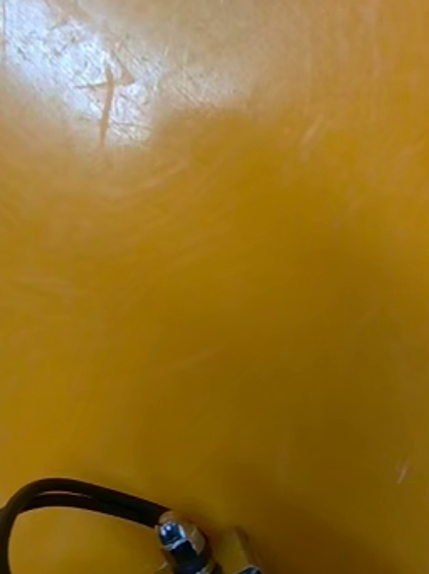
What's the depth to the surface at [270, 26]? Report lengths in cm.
8.9 cm.

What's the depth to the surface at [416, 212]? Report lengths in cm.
9.3 cm.

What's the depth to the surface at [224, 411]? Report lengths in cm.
9.8 cm.

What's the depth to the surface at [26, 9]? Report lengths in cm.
8.9 cm.

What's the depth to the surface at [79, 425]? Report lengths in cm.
9.8 cm.

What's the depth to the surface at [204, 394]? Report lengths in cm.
9.7 cm.

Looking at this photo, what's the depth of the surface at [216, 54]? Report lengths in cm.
The depth is 9.0 cm.

